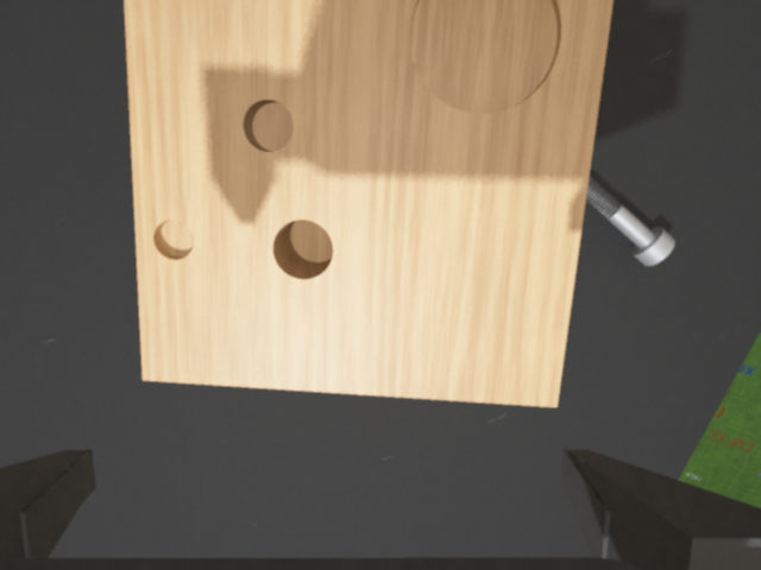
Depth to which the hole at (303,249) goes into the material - 3.0 cm
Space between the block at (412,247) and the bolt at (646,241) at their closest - 0.4 cm
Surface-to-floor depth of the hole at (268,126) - 1.1 cm
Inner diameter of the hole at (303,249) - 2.0 cm
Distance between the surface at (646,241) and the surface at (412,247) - 10.6 cm
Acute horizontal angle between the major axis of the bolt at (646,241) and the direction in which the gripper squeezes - 40 degrees
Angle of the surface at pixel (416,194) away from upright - 90 degrees
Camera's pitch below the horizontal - 77 degrees
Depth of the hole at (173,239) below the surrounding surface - 0.6 cm
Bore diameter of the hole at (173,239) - 1.4 cm
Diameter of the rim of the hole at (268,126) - 1.6 cm
